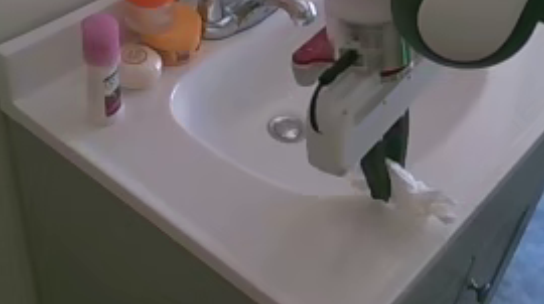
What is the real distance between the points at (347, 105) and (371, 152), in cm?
10.1
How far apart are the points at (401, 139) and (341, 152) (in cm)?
12.8
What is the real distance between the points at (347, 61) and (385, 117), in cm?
8.3
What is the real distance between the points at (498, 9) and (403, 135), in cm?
28.0
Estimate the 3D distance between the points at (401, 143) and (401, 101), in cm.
6.1
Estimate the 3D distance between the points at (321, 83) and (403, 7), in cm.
12.1
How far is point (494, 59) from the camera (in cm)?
54.8
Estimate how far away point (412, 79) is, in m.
0.744
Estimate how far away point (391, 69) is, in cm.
69.0
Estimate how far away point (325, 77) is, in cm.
64.6
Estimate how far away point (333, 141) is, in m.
0.663
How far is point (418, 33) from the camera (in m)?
0.547
